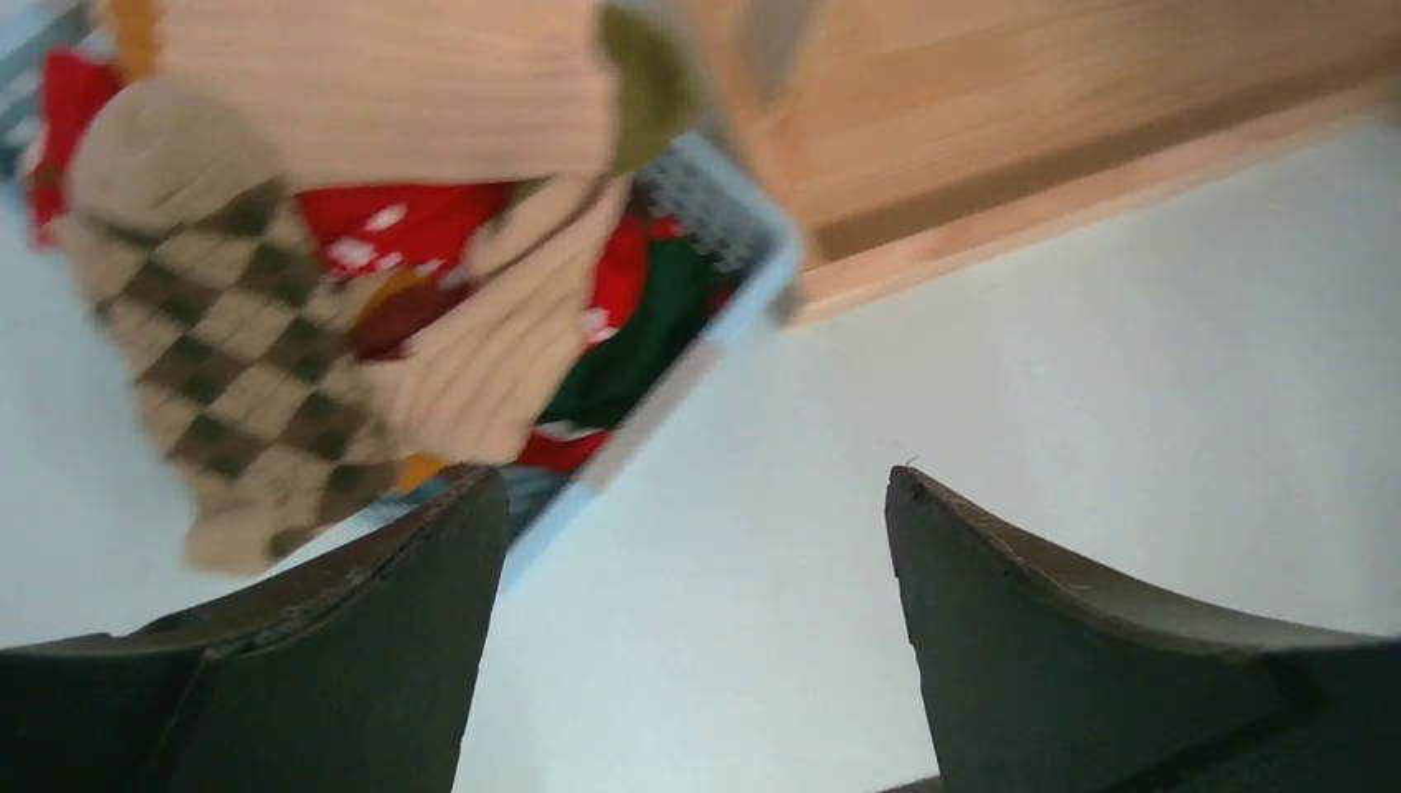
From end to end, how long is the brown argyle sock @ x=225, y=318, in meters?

0.165 m.

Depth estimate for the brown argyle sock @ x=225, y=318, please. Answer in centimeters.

25.8 cm.

